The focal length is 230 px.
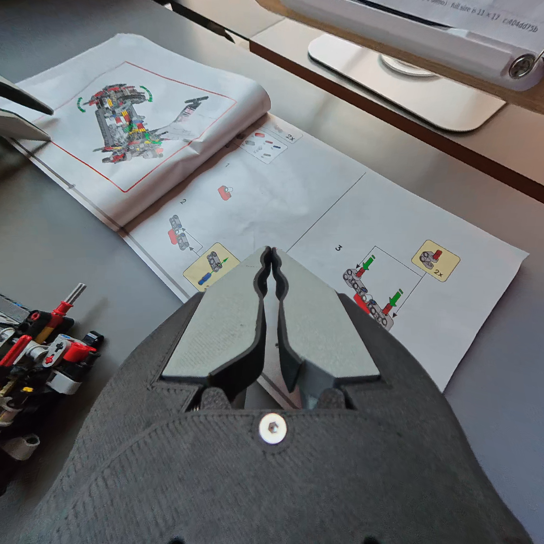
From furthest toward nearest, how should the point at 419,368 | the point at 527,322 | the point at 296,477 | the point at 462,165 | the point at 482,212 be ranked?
the point at 462,165
the point at 482,212
the point at 527,322
the point at 419,368
the point at 296,477

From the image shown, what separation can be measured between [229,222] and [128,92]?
199 millimetres

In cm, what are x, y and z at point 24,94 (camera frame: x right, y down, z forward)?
(-24.0, -17.2, 22.2)

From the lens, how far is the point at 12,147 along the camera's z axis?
0.23m

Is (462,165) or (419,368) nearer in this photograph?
(419,368)

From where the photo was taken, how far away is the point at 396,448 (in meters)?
0.05

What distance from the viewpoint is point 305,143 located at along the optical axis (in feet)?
0.73

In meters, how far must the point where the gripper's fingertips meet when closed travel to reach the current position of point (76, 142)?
0.22

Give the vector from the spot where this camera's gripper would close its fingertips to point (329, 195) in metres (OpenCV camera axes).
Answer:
(0.050, -0.052, 0.044)

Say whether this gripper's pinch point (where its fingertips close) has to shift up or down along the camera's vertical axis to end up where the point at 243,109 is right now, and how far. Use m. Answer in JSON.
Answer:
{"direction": "up", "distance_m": 0.138}

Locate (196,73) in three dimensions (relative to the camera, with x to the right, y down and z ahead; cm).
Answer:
(-8.3, -21.8, 25.0)

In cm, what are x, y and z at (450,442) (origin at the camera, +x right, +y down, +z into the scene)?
(4.0, 3.8, 5.1)

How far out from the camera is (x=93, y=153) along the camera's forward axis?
20.4 cm

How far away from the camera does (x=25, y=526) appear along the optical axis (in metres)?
0.12

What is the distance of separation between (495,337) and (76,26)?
0.61 metres

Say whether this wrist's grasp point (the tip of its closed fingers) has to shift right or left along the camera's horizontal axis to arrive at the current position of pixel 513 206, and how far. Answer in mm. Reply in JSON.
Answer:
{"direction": "right", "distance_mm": 203}

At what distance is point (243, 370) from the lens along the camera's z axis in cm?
6.9

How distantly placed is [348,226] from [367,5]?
0.17 m

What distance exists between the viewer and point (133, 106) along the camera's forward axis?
0.23 m

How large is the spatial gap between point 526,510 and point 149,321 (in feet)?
0.78

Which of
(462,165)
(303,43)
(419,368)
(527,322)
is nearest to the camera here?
(419,368)

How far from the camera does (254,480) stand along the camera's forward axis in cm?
4.2

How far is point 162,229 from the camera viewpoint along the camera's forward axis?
0.615ft

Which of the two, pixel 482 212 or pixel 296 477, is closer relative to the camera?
pixel 296 477

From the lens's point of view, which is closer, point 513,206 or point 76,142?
point 513,206

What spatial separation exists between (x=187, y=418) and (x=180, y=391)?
1.1 centimetres

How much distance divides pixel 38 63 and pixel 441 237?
508mm
